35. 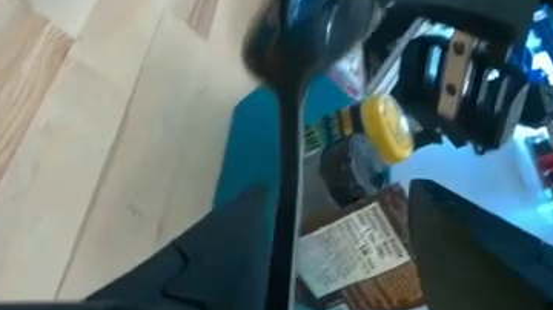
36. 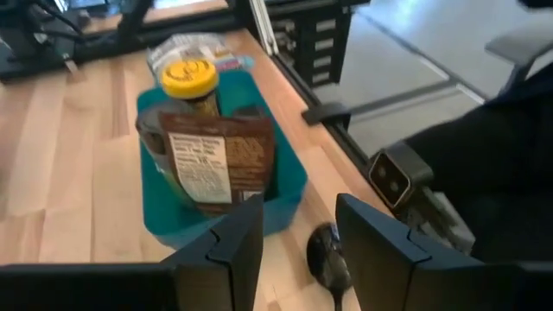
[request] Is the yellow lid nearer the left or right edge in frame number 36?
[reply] left
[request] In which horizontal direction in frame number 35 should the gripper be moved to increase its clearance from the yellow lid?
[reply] left
